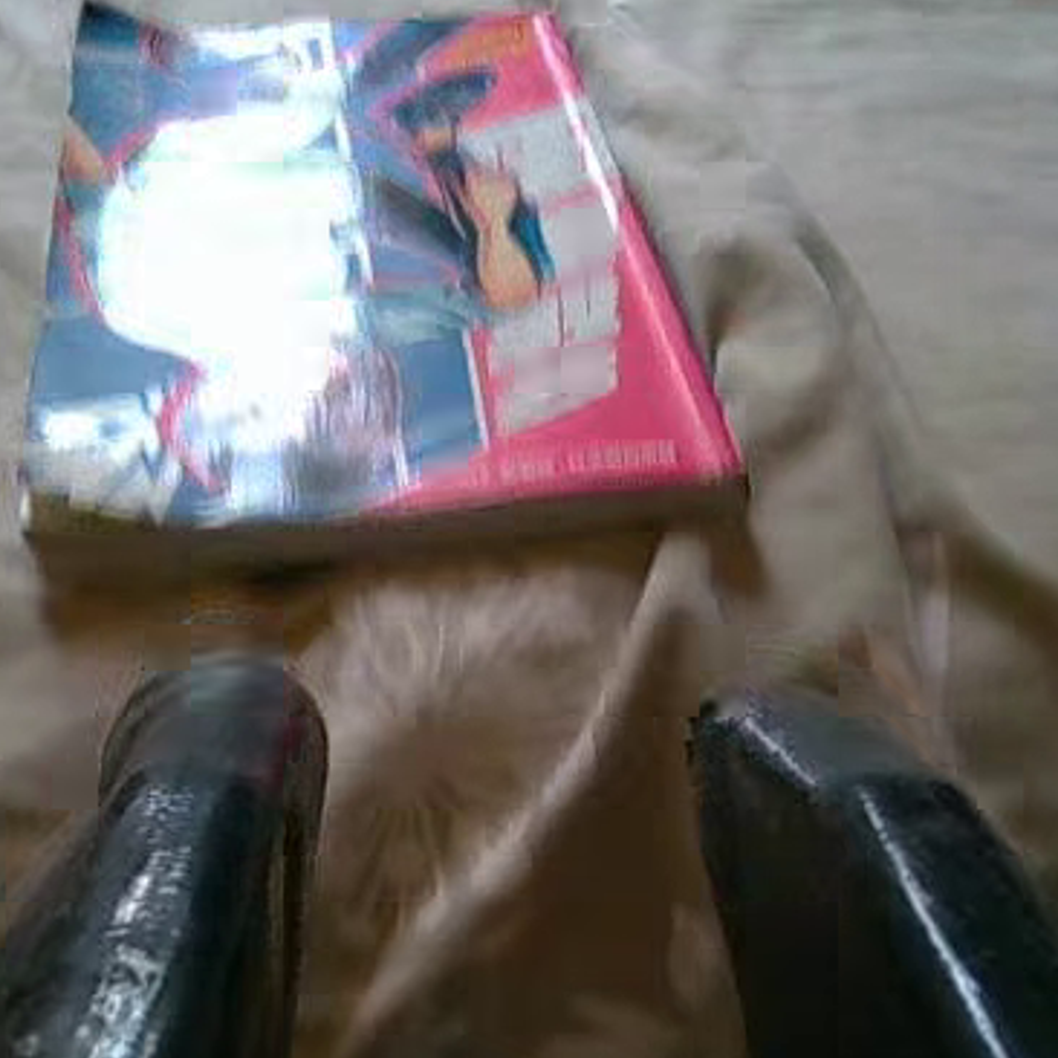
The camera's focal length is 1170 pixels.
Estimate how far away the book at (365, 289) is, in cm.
24.3
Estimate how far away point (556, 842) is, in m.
0.19
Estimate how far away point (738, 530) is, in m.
0.22
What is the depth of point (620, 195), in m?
0.27
